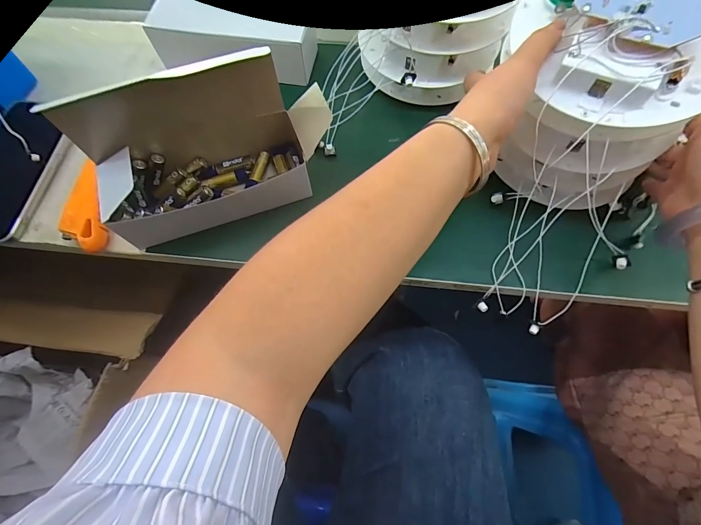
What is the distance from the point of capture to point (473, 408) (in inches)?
13.26

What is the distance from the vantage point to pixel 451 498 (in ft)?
1.042

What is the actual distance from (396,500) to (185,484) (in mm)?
291

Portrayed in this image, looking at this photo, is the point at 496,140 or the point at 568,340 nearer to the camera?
the point at 496,140

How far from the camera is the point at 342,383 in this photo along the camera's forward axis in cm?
45.3

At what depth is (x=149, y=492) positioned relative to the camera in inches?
4.18

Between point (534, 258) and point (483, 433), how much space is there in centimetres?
18.0

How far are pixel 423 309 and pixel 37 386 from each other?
2.794 ft

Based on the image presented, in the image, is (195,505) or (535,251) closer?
(195,505)

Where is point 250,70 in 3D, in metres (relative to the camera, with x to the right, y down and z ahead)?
(-0.080, -0.156, 0.275)

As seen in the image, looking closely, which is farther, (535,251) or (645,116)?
(535,251)

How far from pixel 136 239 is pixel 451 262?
11.23 inches

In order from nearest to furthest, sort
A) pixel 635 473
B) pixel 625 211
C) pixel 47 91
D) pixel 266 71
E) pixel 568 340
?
pixel 266 71, pixel 625 211, pixel 47 91, pixel 635 473, pixel 568 340

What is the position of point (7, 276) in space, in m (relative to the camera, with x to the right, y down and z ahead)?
(-0.415, 0.017, 0.412)

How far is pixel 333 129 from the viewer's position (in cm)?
35.9

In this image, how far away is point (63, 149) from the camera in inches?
13.19

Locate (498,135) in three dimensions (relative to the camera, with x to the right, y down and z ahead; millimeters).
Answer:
(99, -85, 225)

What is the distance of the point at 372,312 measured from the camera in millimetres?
207

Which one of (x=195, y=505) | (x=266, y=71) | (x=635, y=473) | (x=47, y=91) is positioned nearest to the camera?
(x=195, y=505)

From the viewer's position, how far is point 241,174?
0.329m

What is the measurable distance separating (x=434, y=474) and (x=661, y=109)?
1.125 ft

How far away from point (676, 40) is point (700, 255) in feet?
0.454

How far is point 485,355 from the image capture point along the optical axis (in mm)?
1002
